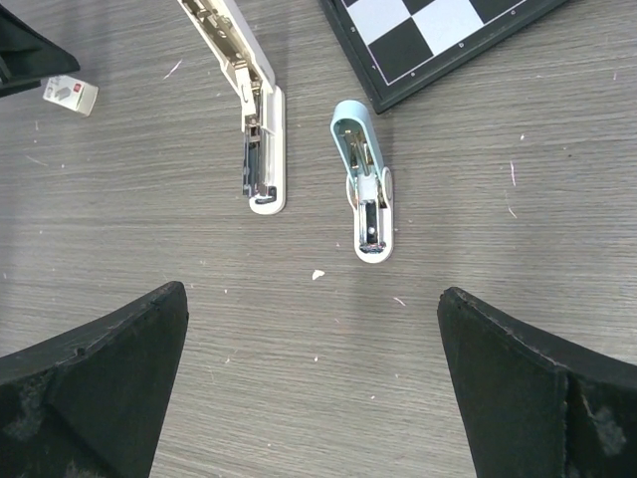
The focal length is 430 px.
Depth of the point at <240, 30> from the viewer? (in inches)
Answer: 11.4 in.
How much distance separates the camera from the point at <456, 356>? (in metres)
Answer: 0.130 m or so.
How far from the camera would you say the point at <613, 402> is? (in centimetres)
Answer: 6.1 cm, roughly.
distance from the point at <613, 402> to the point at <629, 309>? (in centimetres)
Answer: That's roughly 23.7 cm.
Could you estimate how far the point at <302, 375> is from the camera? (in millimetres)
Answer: Its depth is about 324 mm.
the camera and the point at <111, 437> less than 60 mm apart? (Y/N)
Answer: N
